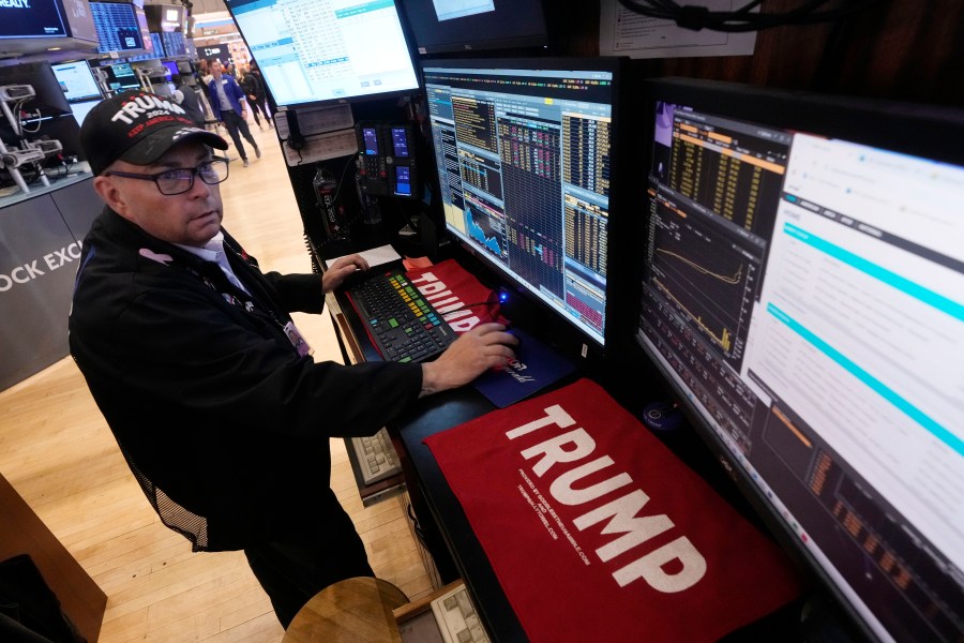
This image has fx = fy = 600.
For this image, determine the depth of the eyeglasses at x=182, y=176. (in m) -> 0.965
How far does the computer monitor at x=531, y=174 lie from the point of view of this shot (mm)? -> 915
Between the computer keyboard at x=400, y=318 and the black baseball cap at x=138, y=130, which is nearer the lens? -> black baseball cap
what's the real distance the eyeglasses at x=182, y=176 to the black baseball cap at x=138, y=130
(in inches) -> 3.4
